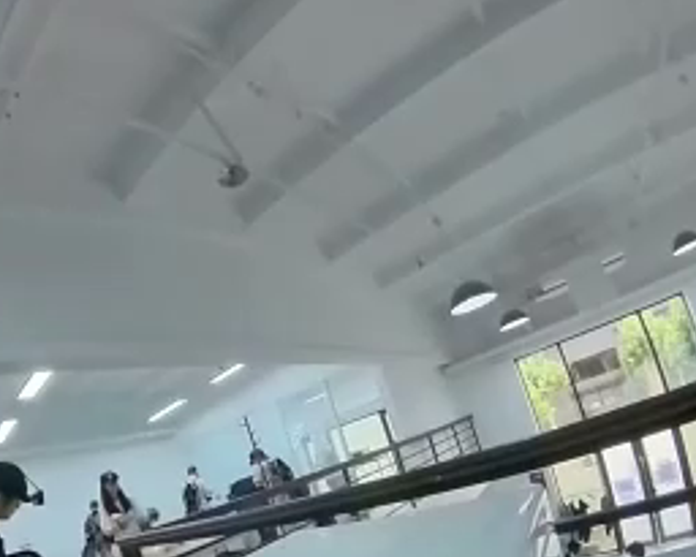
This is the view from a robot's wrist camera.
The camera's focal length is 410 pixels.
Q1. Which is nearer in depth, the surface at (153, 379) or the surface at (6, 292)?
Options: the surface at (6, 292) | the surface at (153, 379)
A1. the surface at (6, 292)

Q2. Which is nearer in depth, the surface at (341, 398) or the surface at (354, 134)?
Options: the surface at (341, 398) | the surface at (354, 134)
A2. the surface at (354, 134)

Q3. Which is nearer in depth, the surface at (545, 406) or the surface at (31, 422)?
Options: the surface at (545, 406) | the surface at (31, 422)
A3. the surface at (31, 422)

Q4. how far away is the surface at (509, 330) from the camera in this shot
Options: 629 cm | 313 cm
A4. 629 cm

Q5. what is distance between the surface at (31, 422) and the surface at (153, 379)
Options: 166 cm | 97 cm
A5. 166 cm

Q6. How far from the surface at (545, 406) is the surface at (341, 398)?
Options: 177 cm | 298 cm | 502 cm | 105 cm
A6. 298 cm

